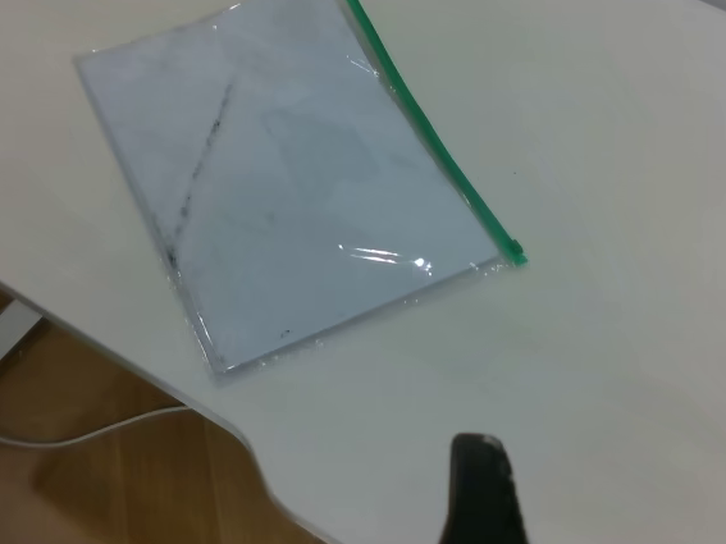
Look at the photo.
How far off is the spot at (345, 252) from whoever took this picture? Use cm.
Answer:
approx. 55.8 cm
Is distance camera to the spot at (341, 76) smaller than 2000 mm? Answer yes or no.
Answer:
yes
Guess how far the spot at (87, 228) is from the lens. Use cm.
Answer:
approx. 55.4 cm
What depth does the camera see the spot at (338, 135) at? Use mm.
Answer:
approx. 614 mm
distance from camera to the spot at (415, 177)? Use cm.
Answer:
approx. 59.8 cm
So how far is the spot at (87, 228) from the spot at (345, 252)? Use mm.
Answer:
approx. 184 mm
